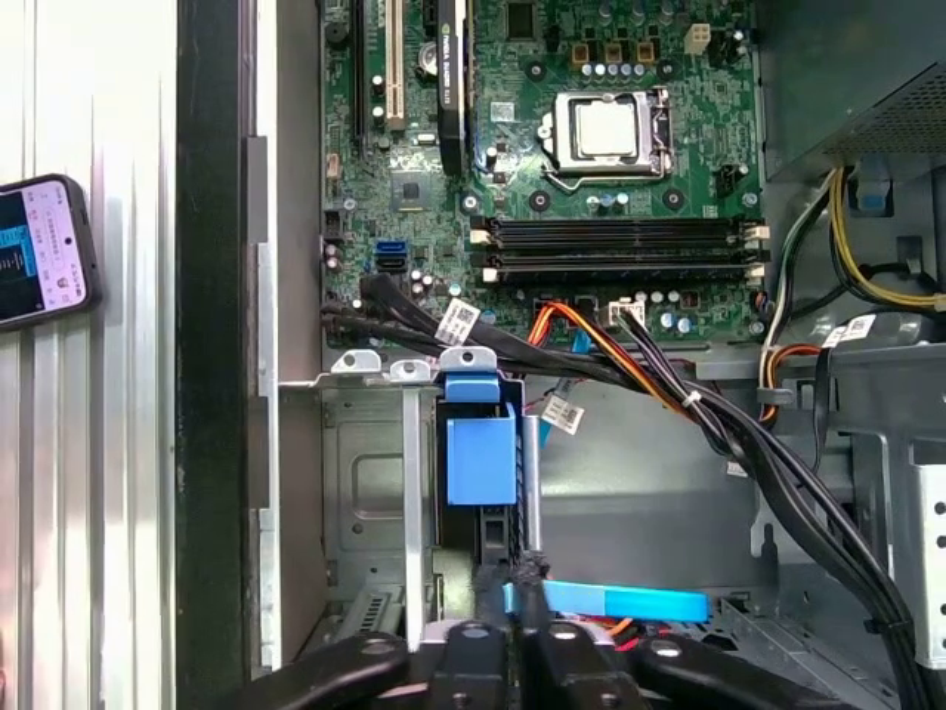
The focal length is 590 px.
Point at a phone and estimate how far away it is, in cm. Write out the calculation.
Pixel: (40, 249)
Opposite edges: (50, 175), (50, 315)
Size in the image = 315 - 175 = 140 px
Actual size ≈ 7.9 cm
Distance = focal length × actual size / size in the image = 590 × 7.9 / 140 = 33.3 cm
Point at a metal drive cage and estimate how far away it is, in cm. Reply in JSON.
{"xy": [361, 497], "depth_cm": 32.7}
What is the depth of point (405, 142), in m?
0.32
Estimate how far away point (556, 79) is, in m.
0.33
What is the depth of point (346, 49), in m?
0.33
